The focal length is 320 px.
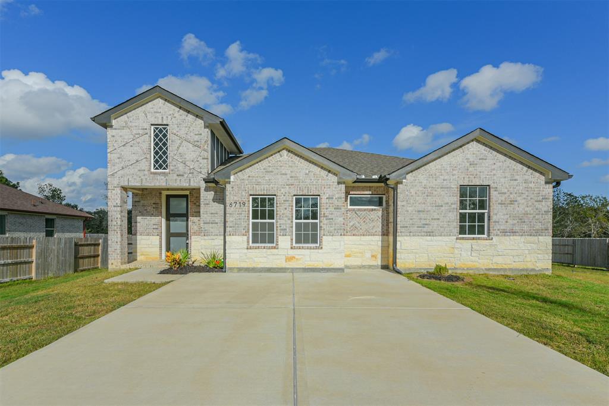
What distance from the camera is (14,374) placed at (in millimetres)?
3797

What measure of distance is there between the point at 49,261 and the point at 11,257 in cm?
124

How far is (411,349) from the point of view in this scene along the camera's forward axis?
15.0 ft

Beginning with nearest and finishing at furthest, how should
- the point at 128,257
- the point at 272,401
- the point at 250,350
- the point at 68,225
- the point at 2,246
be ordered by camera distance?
1. the point at 272,401
2. the point at 250,350
3. the point at 2,246
4. the point at 128,257
5. the point at 68,225

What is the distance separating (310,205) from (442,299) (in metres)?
5.61

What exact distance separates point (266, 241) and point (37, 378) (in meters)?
8.28

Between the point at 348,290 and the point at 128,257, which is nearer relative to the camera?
the point at 348,290

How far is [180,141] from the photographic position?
12.5 m

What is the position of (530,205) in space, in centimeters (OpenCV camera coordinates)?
(857, 8, 1207)

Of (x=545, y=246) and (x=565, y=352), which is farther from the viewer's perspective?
(x=545, y=246)

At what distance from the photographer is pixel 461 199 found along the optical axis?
40.1 ft

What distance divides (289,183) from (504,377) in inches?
349

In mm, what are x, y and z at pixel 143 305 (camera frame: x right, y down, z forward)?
(-3519, 2231, 6969)

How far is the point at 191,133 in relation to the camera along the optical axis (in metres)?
12.6

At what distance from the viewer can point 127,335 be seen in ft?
16.6

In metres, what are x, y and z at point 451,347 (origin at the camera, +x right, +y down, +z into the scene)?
(2.16, 2.12, 4.68)

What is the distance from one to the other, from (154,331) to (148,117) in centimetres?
981

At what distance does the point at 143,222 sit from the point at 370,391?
13.0 meters

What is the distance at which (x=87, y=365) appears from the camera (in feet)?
13.1

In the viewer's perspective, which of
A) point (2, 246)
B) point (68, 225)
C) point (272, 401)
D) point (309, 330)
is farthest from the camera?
point (68, 225)

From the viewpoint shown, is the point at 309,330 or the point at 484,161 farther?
the point at 484,161

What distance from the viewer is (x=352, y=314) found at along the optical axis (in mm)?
6270

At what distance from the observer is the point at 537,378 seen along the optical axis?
3768 mm
